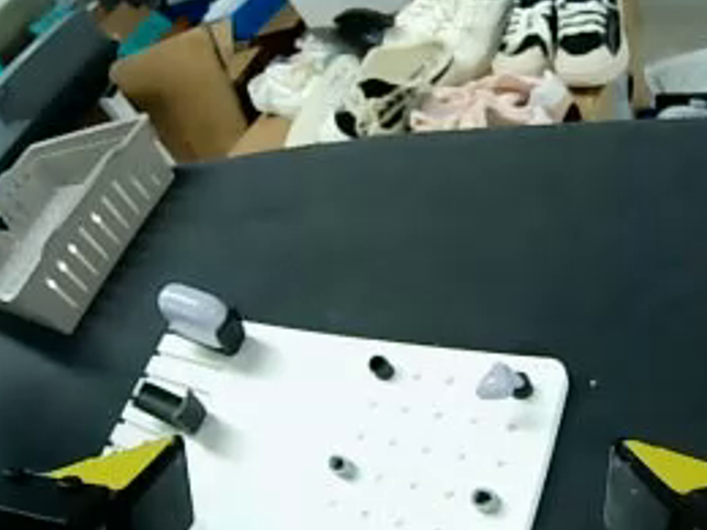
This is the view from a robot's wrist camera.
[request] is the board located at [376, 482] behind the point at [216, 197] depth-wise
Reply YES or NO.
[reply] NO
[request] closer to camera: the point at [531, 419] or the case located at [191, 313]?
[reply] point at [531, 419]
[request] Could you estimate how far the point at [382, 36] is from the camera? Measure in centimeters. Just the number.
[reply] 99.8
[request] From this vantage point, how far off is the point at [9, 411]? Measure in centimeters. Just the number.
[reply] 49.2
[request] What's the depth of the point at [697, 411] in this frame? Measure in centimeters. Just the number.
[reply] 22.9
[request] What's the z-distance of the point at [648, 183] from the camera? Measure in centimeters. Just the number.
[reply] 32.3
